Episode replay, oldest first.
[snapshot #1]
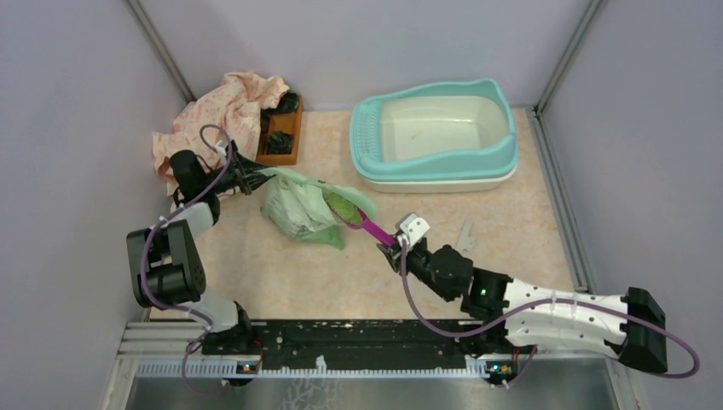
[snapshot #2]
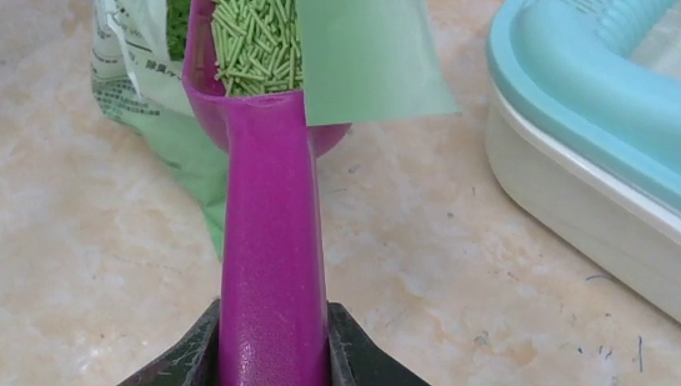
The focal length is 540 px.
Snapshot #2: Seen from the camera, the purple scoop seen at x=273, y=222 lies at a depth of 12.7 cm.
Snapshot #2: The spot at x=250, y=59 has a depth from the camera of 19.0 cm.
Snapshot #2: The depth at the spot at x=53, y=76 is 44.6 cm.
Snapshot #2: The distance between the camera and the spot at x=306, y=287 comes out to 11.6 cm.
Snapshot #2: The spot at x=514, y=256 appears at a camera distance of 38.5 cm.
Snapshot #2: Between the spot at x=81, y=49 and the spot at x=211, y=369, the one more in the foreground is the spot at x=211, y=369.
